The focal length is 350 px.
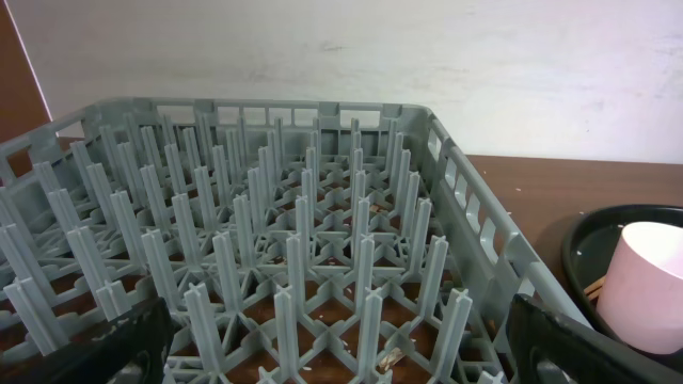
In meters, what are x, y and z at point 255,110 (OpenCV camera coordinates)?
(-0.133, -0.125, 0.526)

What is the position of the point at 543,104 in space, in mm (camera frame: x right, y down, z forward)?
(337, -149, 576)

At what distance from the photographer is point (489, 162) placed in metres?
0.595

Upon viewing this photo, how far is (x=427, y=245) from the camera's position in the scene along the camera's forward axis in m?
0.366

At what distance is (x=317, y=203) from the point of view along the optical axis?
43.1 centimetres

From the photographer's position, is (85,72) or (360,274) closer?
(360,274)

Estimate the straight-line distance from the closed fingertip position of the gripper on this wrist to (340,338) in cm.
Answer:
19.7

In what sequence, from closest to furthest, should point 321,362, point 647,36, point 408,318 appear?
point 321,362 < point 408,318 < point 647,36

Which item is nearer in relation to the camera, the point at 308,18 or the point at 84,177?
the point at 84,177

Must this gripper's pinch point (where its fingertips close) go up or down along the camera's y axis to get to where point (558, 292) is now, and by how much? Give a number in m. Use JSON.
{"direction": "down", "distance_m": 0.024}

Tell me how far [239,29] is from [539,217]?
1.687 feet

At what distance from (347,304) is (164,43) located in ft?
1.657

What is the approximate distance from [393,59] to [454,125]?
0.156 m

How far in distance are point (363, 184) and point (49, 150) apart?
0.371m

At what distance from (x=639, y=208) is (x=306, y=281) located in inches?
16.88

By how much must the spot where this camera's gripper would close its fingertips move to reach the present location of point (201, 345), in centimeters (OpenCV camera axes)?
(-9.0, 6.4, 12.6)

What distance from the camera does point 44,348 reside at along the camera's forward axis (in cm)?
22.7

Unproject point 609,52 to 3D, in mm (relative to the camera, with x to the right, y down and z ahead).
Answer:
(416, -218, 534)

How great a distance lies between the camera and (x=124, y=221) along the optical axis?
1.003 feet

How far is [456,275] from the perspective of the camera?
0.332 meters

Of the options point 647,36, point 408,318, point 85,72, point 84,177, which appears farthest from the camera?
point 85,72

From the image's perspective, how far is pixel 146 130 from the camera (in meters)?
0.467

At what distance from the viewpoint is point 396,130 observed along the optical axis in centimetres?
53.4

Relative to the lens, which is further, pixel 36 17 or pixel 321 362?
pixel 36 17

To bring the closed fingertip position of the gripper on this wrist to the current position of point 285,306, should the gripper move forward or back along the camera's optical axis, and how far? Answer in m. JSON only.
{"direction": "forward", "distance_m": 0.122}

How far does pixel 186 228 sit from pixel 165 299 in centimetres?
6.4

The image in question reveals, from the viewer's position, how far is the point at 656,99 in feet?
1.856
